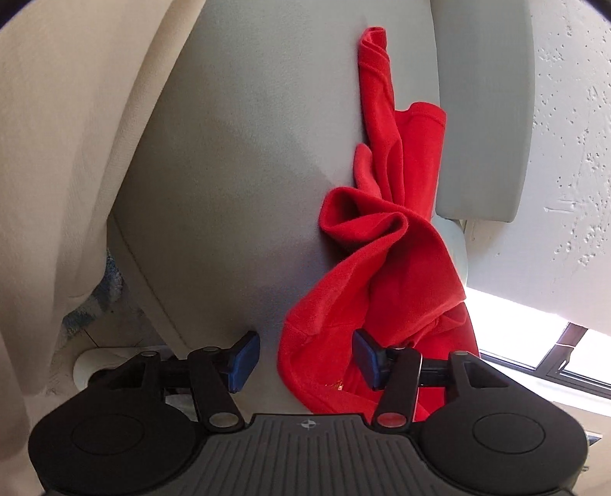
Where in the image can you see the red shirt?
[387,259]

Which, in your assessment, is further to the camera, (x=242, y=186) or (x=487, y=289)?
(x=487, y=289)

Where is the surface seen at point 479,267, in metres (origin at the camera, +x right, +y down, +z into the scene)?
(0.583, 0.056, 0.825)

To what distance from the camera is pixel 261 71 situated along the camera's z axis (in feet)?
0.347

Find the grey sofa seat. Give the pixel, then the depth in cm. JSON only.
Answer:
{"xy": [237, 159], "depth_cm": 11.3}

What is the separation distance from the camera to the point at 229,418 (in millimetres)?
58

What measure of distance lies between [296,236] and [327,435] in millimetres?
117

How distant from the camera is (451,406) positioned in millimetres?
58

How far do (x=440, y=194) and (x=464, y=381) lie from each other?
626 millimetres

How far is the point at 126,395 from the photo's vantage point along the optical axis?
2.31 inches

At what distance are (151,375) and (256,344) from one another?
63 millimetres

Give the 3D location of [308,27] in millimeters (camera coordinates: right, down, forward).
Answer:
(1, -119, 119)

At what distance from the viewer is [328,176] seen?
0.562ft

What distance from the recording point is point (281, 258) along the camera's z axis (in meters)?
0.152

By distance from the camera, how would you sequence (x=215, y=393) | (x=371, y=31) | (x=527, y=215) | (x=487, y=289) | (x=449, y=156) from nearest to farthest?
(x=215, y=393) < (x=371, y=31) < (x=449, y=156) < (x=527, y=215) < (x=487, y=289)

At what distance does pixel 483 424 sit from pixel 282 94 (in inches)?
5.72

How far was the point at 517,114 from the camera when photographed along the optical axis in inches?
17.65

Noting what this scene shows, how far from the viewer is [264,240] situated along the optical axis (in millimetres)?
139
